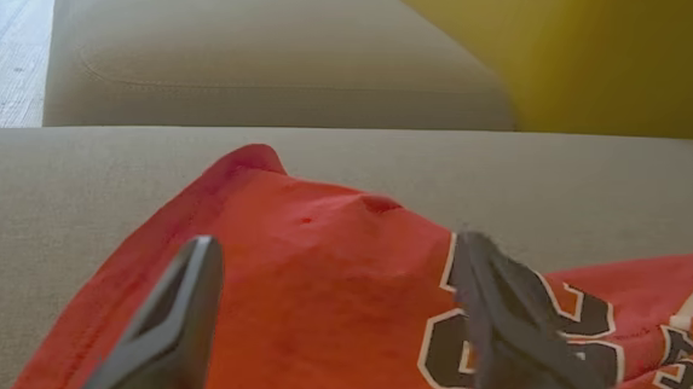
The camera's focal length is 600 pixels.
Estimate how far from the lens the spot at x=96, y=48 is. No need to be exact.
63 cm.
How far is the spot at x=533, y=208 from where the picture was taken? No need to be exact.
41 cm.
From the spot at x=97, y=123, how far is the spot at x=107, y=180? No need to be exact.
29 cm.
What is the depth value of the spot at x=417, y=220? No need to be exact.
29 cm.
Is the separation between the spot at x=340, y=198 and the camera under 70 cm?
Yes.
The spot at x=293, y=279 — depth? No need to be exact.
26 cm.
